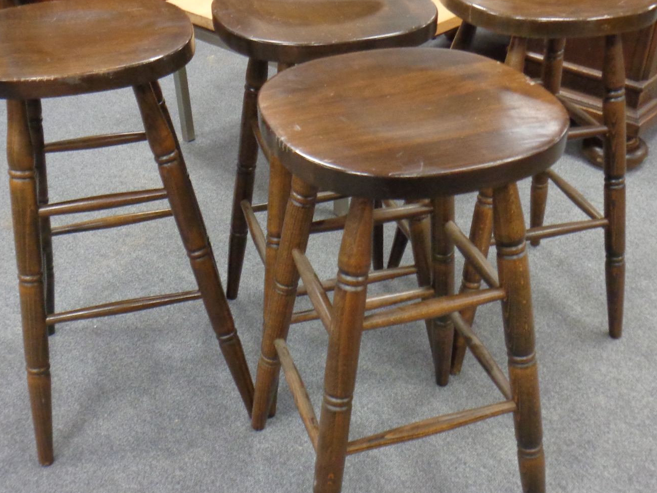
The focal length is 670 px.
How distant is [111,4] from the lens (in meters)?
1.20

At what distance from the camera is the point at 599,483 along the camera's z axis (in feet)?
4.03

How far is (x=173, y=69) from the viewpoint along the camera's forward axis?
103 centimetres

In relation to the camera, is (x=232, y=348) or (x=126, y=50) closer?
(x=126, y=50)

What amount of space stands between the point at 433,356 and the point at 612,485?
0.42 metres

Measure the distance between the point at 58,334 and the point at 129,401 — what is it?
1.01 feet

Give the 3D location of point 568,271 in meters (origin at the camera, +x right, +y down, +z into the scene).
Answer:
(0.62, 0.06, 1.74)

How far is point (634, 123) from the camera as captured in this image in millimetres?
1987

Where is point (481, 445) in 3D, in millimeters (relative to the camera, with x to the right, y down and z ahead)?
(300, 390, 1306)

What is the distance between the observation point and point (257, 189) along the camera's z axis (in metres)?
2.07

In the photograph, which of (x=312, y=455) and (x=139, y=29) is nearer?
(x=139, y=29)

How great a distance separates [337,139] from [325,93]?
0.41ft

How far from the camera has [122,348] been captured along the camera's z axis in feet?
5.09

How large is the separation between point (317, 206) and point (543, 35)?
3.37 feet

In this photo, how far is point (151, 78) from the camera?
3.28 feet

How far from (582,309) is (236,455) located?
89cm

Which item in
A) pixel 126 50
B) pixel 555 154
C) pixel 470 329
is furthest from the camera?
pixel 470 329

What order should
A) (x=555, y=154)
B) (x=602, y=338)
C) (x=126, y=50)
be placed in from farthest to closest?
(x=602, y=338) > (x=126, y=50) > (x=555, y=154)

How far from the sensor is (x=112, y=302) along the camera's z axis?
1259 mm

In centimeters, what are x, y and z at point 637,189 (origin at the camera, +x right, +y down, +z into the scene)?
(94, -17, 204)

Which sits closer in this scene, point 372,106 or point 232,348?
point 372,106

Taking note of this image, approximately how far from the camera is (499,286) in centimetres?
94

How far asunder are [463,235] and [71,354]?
944 millimetres
